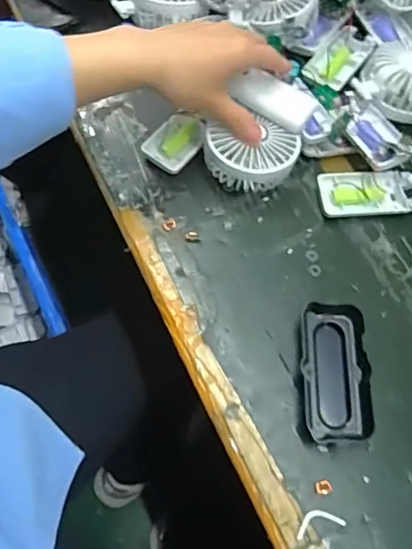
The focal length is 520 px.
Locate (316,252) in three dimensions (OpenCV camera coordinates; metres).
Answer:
(0.100, -0.020, 0.467)

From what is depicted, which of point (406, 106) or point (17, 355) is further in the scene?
point (17, 355)

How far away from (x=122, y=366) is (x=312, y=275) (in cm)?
27.8

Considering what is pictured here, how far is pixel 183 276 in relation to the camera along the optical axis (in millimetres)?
457

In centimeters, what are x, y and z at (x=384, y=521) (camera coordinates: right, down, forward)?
(13.0, 18.0, 39.2)

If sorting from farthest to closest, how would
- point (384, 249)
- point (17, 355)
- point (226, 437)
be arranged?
point (17, 355) > point (384, 249) > point (226, 437)

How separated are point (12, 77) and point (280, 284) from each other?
0.880 feet

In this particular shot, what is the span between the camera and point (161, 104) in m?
0.547

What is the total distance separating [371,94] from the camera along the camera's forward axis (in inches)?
19.54

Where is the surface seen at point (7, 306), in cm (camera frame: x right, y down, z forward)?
(-36.0, 5.8, 93.5)

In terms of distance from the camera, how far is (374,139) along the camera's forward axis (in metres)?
0.481

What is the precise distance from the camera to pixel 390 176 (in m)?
0.490

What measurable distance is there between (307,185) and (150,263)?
16.8cm

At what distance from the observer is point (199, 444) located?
3.187 feet

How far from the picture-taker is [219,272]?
0.459 meters

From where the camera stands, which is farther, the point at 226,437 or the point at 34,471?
the point at 34,471

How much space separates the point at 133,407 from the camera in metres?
0.636

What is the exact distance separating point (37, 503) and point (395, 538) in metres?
0.302

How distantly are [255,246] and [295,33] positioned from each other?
0.729ft

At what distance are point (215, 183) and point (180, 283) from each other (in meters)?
0.106

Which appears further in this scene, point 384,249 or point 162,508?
point 162,508

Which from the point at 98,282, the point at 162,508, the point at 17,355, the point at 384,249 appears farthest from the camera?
the point at 98,282

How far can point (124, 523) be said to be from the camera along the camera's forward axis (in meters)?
0.994
